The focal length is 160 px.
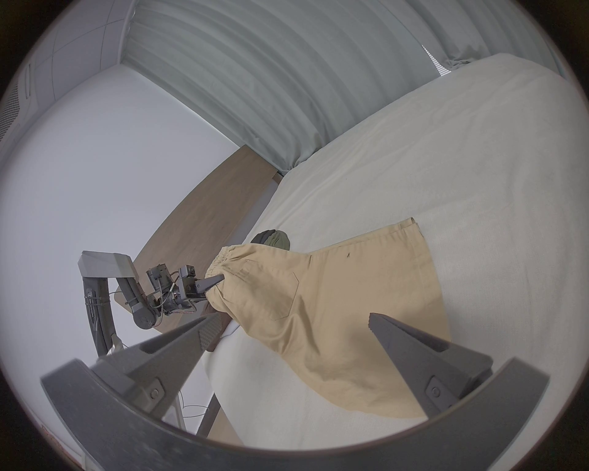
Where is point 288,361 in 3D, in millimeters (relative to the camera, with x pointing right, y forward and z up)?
(-8, 230, -214)

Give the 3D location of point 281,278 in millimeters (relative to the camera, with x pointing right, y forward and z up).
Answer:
(-27, 348, -94)

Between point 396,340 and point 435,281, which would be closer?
point 396,340

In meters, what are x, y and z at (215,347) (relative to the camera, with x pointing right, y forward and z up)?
(-0.277, 0.458, -0.393)

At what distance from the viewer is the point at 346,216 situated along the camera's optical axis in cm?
38.2

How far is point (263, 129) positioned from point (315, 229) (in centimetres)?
113.5

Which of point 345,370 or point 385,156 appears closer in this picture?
point 345,370

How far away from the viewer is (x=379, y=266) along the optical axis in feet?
0.770

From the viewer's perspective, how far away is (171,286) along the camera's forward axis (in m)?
0.330

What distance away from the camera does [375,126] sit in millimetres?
618

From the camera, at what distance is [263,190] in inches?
49.92

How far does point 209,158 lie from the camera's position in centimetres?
111.6

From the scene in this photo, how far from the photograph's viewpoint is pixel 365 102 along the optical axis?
76.6 cm

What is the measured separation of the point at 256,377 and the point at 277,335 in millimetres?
125

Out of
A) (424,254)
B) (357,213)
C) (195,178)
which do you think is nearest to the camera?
(424,254)

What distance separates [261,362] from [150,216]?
3.368ft

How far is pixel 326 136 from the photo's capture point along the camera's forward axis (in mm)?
1053

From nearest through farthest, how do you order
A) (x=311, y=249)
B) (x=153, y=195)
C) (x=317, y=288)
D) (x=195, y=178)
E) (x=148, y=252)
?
(x=317, y=288), (x=311, y=249), (x=148, y=252), (x=153, y=195), (x=195, y=178)

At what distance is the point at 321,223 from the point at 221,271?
29.4cm

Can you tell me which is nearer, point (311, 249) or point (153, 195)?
point (311, 249)

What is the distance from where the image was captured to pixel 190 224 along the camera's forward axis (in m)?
0.885

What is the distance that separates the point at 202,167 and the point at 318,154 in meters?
0.877

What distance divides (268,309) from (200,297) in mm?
172
